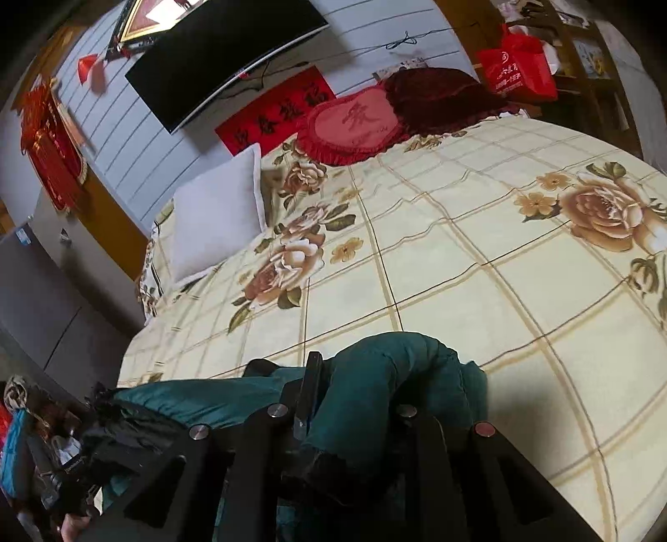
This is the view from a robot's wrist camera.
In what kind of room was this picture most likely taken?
A bedroom
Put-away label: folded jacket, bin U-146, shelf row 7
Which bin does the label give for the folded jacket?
Bin U-146
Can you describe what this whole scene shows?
A tilted view looks across a bed with a cream checked cover printed with large brown roses, with dark teal fabric bunched up near the gripper. A pale cushion and red and dark red cushions lie towards the far side, below a flat black screen on a white panelled wall. Red decorations hang at the left, and a red bag sits by some wooden shelves at the right.
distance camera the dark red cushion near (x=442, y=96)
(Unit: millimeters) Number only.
697
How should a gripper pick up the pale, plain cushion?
Pinch an edge or corner gently
